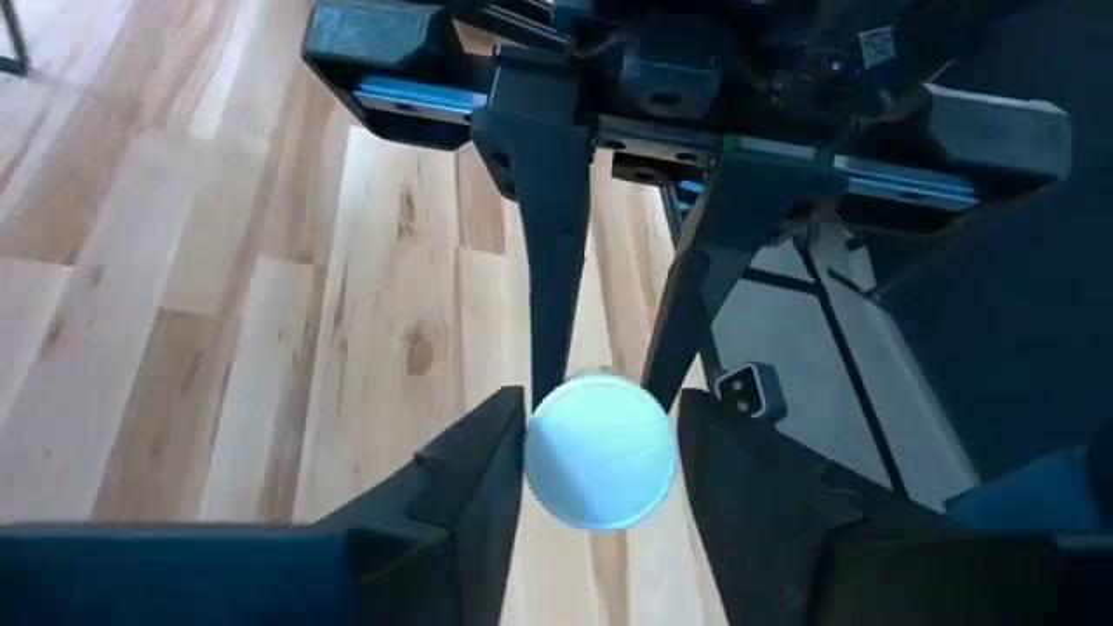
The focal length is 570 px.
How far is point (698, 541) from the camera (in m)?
0.402
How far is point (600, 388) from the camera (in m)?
0.100
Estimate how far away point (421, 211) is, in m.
0.442
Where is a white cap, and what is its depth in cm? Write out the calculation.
Position in the image: (600, 437)
Opposite edges: (601, 374), (601, 529)
Apparent size = 529 − 374 = 155 px
True size ≈ 2.7 cm
Depth = focal length × true size ÷ apparent size = 570 × 2.7 ÷ 155 = 9.9 cm
